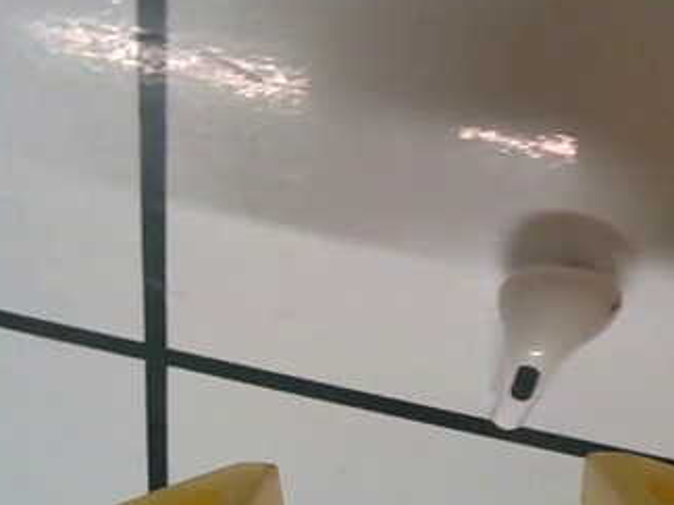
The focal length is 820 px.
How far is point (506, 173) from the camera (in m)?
0.110
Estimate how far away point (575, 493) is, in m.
0.140
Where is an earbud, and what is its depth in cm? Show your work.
Location: (558, 306)
Edge pixels: (499, 303), (563, 359)
Span in pixels = √((563 - 499)² + (359 - 303)²) = 85 px
True span ≈ 1.2 cm
Distance = focal length · true span / span in pixels = 820 · 1.2 / 85 = 11.6 cm
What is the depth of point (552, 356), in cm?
11.6
